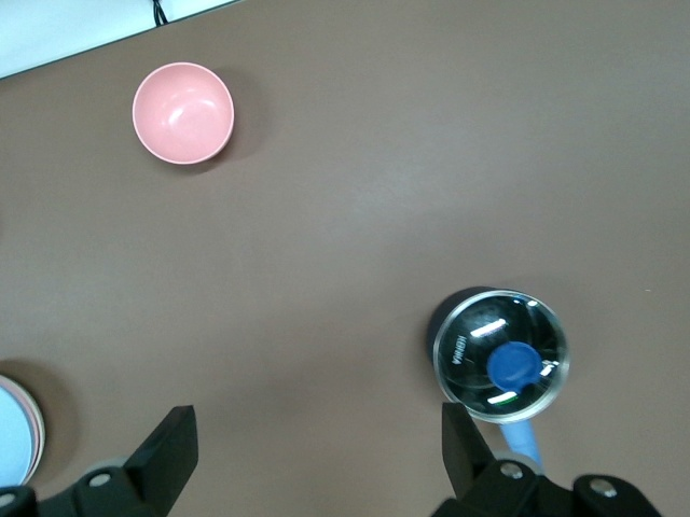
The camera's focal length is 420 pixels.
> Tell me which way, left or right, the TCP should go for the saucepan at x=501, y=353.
right
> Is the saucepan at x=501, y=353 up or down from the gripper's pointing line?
down
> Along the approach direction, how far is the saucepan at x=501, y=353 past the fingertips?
approx. 338 millimeters
